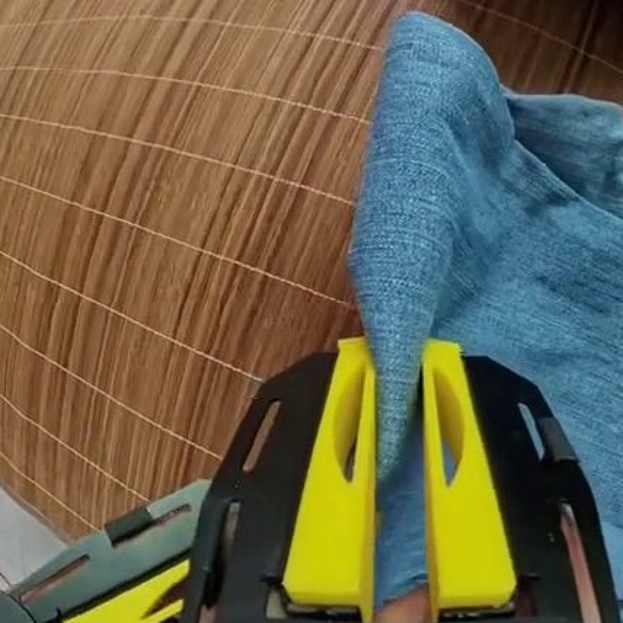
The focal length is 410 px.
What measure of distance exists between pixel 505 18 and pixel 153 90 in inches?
11.21

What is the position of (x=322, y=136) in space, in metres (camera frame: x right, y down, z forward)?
(0.004, -0.124, 0.277)

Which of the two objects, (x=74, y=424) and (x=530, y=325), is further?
(x=74, y=424)

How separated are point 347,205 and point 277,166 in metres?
0.060

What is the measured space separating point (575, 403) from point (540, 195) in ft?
0.447

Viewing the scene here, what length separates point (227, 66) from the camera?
0.970ft

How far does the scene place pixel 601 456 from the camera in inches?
8.07

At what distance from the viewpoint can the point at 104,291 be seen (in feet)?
1.069

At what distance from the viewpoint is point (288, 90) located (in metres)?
0.283

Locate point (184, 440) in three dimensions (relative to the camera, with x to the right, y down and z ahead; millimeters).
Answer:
(-104, 98, 308)

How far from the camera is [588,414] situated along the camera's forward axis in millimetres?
211

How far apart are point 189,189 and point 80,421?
22.2 centimetres

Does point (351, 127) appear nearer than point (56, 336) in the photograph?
Yes

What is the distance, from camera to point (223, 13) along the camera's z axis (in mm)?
297

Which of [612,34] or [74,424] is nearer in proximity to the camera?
[612,34]

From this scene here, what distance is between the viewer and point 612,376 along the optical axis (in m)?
0.209

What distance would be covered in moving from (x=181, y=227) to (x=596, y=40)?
13.87 inches

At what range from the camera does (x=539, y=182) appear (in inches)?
8.67

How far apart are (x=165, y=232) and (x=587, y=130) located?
0.998 ft

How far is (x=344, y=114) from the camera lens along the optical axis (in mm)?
273

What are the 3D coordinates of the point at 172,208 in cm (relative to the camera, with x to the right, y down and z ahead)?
(-10.9, -7.9, 30.7)
